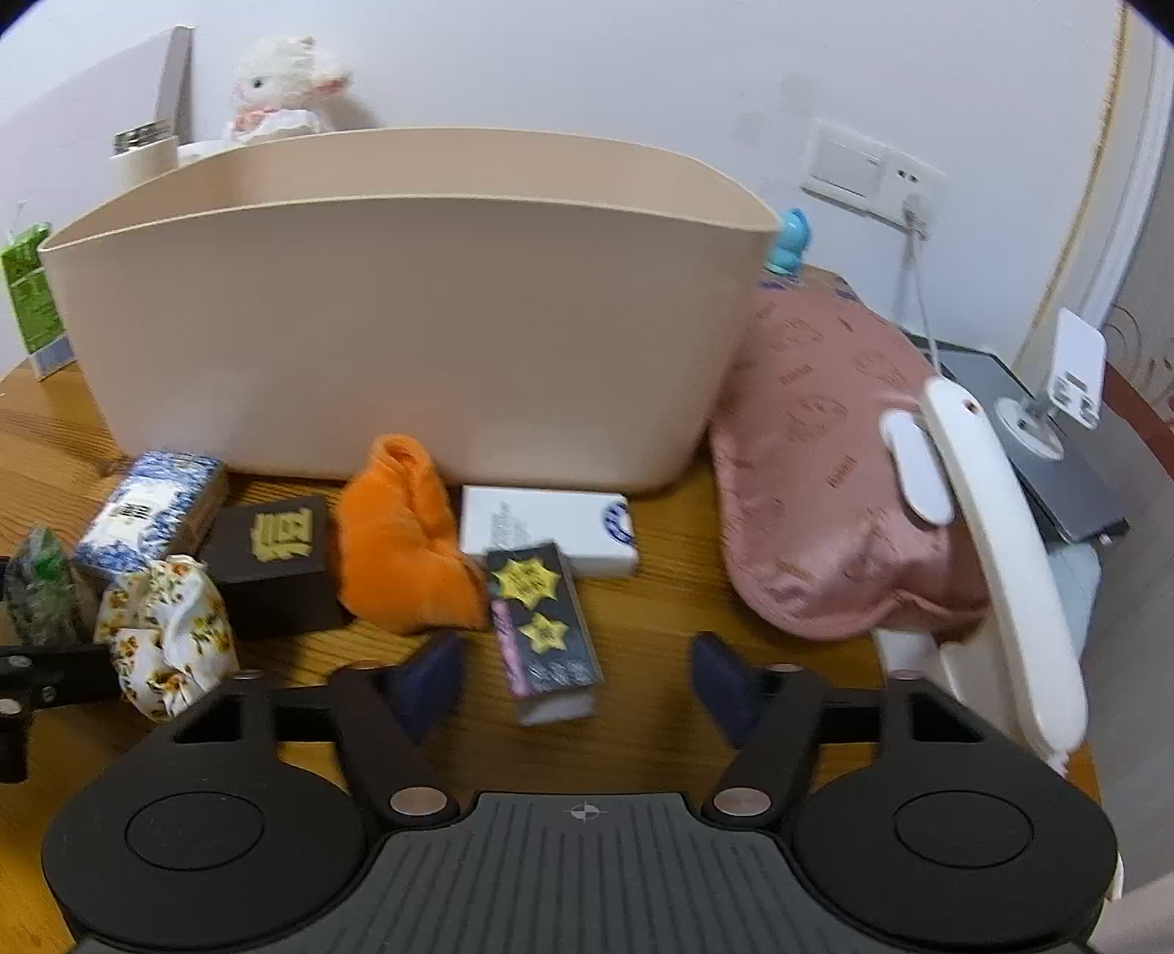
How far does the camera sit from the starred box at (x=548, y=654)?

141 millimetres

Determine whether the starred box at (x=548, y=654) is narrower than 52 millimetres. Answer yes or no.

Yes

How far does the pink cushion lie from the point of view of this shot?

156 millimetres

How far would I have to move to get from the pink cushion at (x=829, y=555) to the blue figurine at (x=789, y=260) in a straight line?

434 millimetres

